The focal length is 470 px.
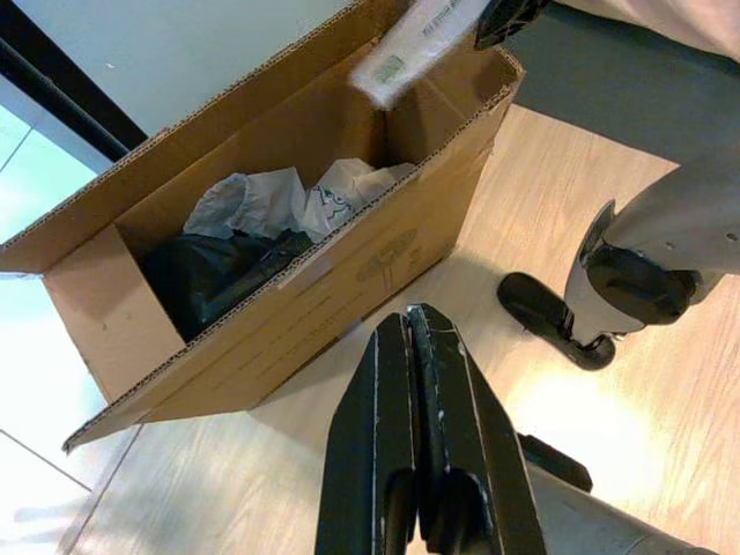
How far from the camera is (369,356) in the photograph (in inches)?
3.35

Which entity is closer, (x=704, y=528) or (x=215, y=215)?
(x=215, y=215)

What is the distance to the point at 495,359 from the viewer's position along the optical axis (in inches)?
27.65

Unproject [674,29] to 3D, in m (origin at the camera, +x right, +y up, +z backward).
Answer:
(0.350, 0.288, -0.548)

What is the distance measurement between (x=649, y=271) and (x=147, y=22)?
0.477 m

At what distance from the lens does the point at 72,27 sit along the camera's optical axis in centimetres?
37.5

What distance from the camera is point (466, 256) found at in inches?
29.64

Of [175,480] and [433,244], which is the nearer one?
[433,244]

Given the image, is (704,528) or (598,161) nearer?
(704,528)

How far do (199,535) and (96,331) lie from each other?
396 mm

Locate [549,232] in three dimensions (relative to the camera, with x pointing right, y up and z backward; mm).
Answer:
(282, 70, -758)

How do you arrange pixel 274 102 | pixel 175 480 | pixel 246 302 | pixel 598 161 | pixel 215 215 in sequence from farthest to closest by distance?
pixel 598 161 → pixel 175 480 → pixel 215 215 → pixel 274 102 → pixel 246 302

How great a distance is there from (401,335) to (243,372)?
0.433 meters

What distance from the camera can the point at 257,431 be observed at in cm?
69.1

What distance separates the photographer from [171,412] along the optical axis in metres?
0.425

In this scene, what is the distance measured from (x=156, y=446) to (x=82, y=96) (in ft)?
1.666

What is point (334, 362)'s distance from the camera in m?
0.714

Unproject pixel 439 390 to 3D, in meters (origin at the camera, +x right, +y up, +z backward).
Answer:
(0.010, -0.018, -0.075)

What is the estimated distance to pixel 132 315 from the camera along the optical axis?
0.422 meters

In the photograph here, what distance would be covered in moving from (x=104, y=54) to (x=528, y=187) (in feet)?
2.039

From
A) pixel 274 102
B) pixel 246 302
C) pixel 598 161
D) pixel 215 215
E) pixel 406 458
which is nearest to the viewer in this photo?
pixel 406 458

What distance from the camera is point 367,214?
0.342 metres

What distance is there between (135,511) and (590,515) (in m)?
0.678
